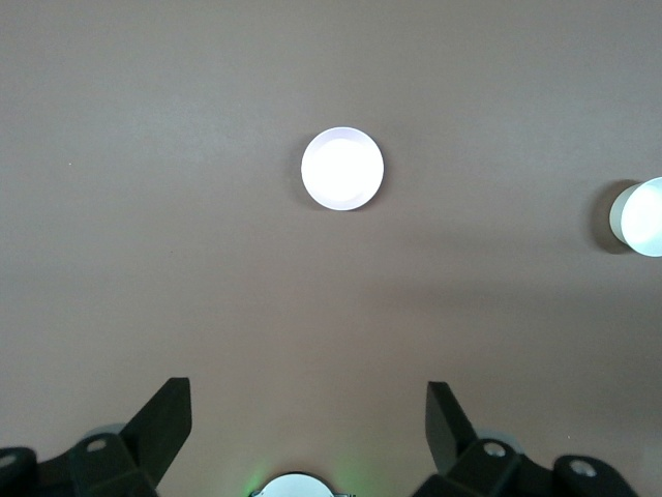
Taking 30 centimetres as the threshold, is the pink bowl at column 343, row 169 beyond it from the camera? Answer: Yes
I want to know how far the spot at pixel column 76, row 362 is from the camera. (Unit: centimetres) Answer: 69.6 centimetres, roughly.
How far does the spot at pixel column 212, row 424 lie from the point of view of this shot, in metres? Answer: It's about 0.715 metres away.
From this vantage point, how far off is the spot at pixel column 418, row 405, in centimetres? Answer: The spot at pixel column 418, row 405 sits about 70.4 centimetres away.
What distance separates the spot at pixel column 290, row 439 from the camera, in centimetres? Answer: Depth: 71.9 centimetres.
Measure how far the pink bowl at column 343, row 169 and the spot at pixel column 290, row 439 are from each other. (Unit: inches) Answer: About 19.1 inches, straight-line.
